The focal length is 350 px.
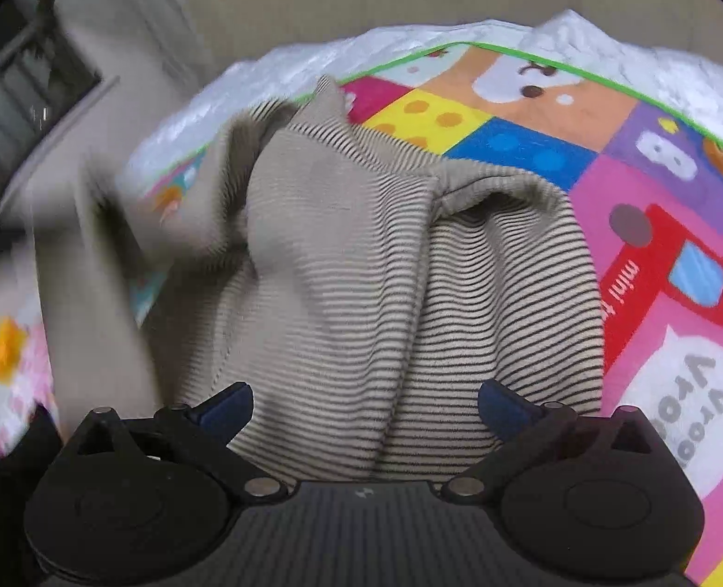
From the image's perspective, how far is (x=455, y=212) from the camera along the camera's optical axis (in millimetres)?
164

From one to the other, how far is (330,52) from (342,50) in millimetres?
28

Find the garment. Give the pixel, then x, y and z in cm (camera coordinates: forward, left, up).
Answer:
(360,277), at (14.7, 0.0, 0.7)

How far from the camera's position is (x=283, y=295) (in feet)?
0.531

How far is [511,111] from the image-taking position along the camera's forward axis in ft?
0.780

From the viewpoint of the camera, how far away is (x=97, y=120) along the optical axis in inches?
42.03

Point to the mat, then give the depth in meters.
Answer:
(639, 249), 0.141 meters

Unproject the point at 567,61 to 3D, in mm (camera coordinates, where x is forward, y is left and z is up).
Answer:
(257, -215, 246)

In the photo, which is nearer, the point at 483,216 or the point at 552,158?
the point at 483,216

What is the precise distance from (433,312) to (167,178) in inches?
16.77

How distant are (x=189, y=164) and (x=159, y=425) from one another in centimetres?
42.1

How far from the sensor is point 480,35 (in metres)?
0.356

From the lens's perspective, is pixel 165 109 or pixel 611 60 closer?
pixel 611 60

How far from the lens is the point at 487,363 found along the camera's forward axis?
0.127 m

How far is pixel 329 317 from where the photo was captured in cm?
14.3

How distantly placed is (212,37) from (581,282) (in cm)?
99.3

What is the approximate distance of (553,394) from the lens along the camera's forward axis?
10.4 cm

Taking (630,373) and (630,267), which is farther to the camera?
(630,267)

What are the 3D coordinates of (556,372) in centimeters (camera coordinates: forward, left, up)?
(10.7, -6.8, -2.7)
